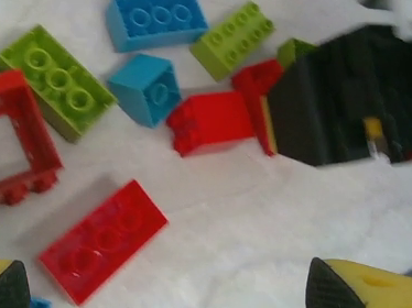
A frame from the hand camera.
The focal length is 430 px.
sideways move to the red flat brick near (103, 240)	Left by 3.2cm.
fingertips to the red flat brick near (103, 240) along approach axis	10.4cm.
